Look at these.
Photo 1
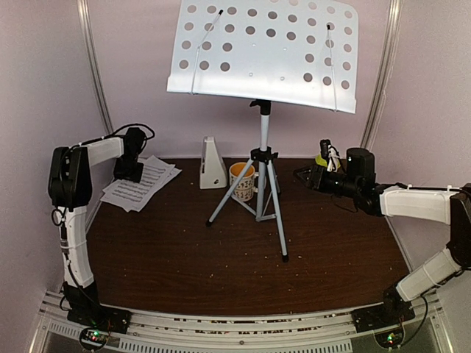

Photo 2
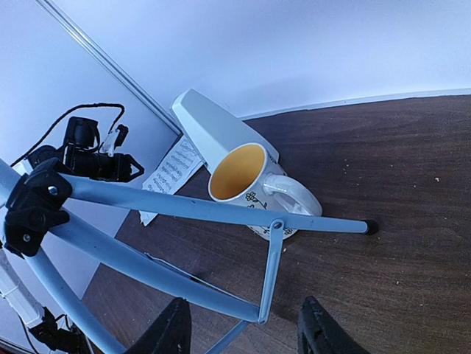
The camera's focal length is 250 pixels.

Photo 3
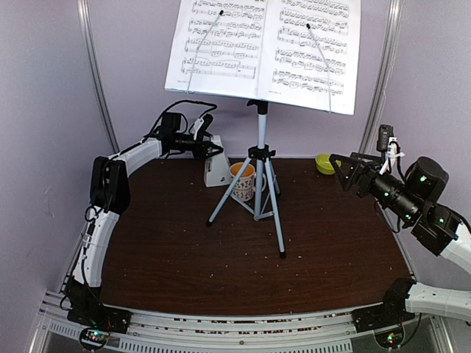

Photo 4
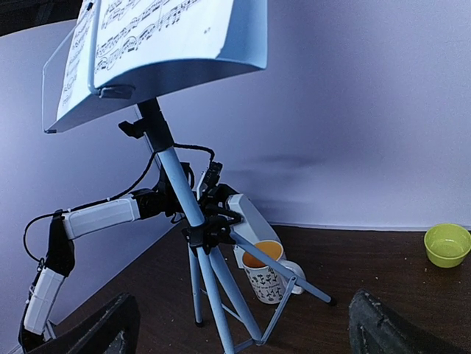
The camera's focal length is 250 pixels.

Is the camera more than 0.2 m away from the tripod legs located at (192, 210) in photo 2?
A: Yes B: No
B
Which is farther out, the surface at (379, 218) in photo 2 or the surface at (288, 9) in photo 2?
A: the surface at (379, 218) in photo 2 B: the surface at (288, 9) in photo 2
B
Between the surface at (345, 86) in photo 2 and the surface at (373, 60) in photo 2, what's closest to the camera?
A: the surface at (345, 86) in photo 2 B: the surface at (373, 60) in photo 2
B
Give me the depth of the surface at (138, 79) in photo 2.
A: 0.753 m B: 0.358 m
A
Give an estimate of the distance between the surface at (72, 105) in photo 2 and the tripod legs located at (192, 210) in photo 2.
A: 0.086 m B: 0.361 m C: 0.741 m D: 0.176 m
C
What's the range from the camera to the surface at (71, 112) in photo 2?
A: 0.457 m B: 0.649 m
B
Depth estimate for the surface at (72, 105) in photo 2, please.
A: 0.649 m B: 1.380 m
A
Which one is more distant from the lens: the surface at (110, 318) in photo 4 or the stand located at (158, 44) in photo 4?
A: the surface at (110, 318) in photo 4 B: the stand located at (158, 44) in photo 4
B
